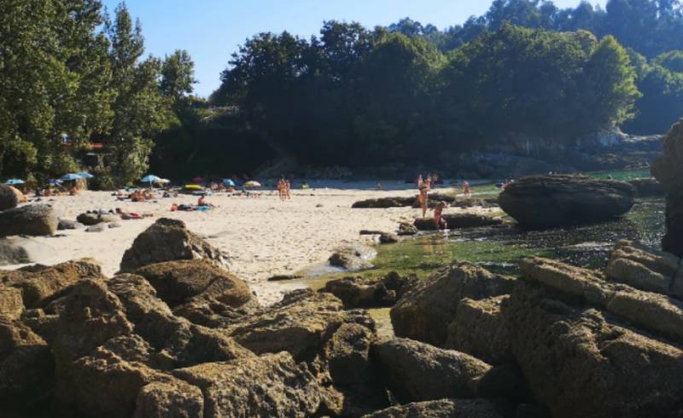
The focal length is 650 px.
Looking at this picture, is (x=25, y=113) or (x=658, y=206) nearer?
(x=25, y=113)

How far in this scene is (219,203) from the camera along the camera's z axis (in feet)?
139

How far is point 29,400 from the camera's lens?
6.09 meters

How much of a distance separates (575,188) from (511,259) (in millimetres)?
12589

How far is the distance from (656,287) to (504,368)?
2033 mm

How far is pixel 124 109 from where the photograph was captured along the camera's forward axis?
45406 millimetres

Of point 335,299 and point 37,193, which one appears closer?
point 335,299

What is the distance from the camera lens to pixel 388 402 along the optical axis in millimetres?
6703

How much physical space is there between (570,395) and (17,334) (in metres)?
5.27

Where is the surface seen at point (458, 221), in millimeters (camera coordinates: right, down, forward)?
(5406, 574, 30297)

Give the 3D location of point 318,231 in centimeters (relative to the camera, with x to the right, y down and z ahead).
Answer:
(-97, 97, 2786)

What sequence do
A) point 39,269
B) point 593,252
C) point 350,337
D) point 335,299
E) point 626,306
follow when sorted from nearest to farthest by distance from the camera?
point 626,306 < point 350,337 < point 335,299 < point 39,269 < point 593,252

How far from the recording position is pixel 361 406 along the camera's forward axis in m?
6.39

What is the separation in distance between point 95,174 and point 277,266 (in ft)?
124

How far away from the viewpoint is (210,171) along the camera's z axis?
7494 centimetres

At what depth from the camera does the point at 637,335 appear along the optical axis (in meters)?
5.59

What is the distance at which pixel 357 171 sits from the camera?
79062 mm

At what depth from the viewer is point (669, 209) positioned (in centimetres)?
1822

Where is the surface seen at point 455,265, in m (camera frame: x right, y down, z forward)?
(1.64, 0.82, 9.41)

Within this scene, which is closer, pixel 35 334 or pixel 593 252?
pixel 35 334

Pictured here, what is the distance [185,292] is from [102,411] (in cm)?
396

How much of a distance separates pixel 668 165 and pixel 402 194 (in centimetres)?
3237

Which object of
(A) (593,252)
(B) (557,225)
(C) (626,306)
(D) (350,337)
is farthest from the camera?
(B) (557,225)
